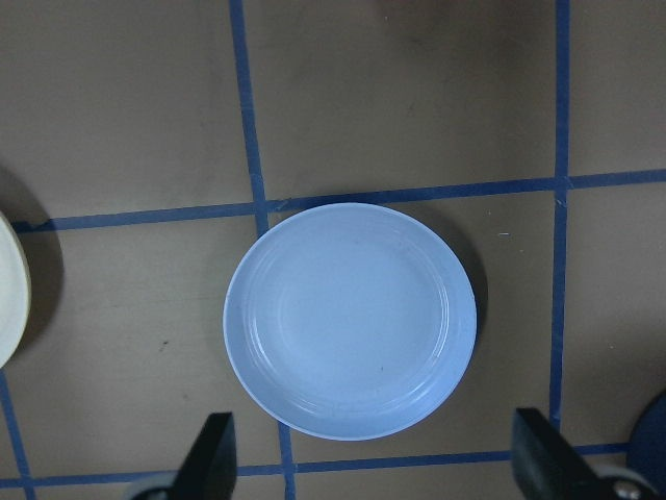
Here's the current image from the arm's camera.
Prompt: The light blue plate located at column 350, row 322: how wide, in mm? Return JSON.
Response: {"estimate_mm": 202}

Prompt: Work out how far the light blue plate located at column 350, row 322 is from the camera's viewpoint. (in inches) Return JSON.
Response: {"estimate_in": 16.0}

